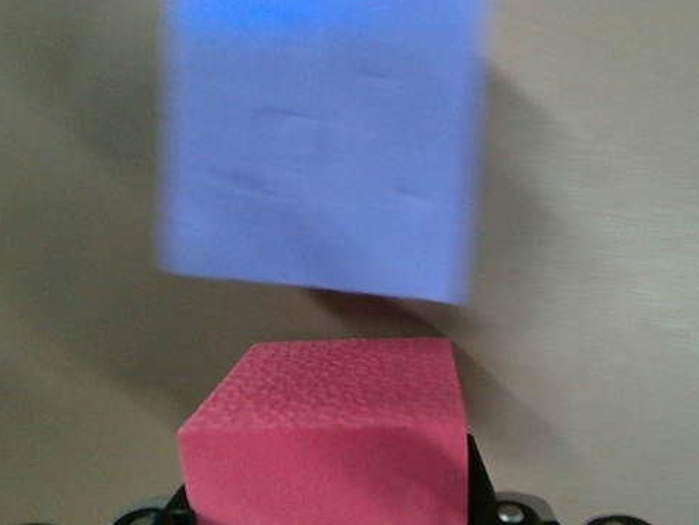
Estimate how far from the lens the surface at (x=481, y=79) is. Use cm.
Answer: 15.6
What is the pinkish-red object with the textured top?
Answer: A foam-like block
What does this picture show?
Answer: A blue block-like object and a pinkish-red block, with part of a black gripper at the bottom edge, over a plain greyish-beige surface.
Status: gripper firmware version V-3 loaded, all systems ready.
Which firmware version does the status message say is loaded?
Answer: The loaded firmware version is V-3.
